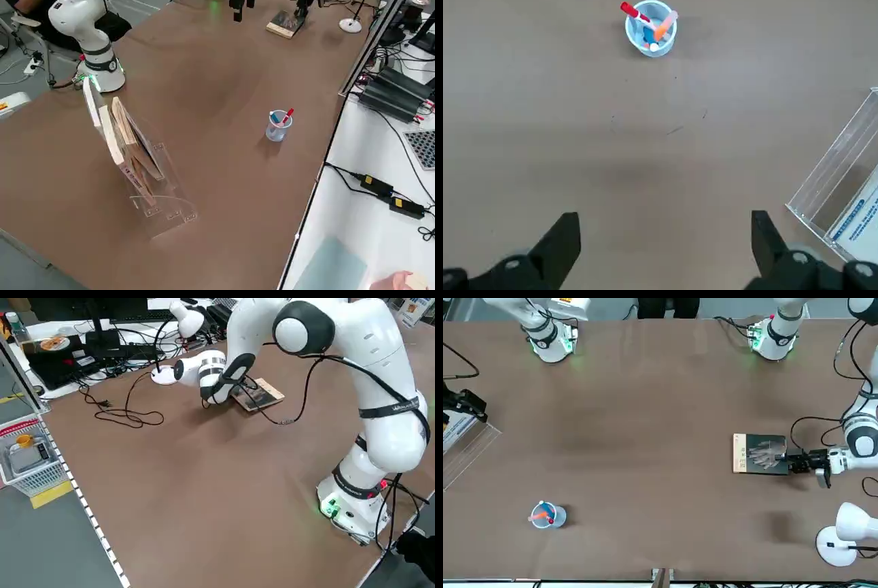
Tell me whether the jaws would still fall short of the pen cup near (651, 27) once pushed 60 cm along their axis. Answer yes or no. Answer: no
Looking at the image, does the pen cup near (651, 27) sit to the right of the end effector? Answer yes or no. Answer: no
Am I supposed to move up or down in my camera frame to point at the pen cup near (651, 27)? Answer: up
